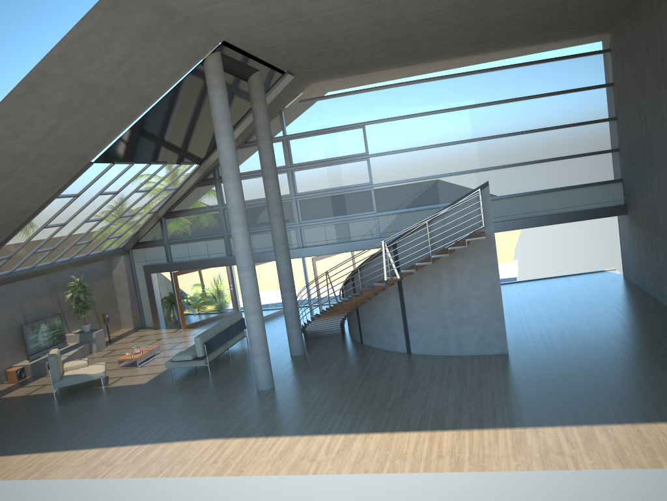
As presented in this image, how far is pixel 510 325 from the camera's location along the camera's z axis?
14.2 metres

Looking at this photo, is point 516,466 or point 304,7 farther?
point 304,7

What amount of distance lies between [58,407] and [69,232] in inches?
182

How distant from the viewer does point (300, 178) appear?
17.9 metres

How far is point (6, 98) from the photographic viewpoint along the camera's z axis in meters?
8.57

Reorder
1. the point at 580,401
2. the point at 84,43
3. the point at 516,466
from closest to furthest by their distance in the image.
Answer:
1. the point at 516,466
2. the point at 84,43
3. the point at 580,401

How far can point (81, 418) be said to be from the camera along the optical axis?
1202 centimetres

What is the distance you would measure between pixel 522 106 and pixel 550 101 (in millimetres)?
804

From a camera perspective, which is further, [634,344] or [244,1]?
[634,344]

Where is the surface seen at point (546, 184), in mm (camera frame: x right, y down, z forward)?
(6281, -1933, 17059)

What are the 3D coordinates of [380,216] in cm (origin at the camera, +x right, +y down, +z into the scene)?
(143, -104, 1755)

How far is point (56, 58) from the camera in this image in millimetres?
8482

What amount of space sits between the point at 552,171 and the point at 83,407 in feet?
45.8

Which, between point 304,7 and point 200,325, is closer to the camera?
point 304,7

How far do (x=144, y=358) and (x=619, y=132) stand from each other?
14763 millimetres

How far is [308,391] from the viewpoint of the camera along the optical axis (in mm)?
11625

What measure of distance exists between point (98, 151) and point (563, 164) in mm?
12652

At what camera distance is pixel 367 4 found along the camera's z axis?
10.4m

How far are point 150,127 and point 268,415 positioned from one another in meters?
6.66

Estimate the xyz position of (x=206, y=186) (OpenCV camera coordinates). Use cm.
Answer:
(-415, -209, 1884)

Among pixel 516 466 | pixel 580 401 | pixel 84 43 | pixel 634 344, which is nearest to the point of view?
pixel 516 466

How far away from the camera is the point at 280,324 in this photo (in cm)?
1812

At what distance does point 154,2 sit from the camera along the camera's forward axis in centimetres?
879
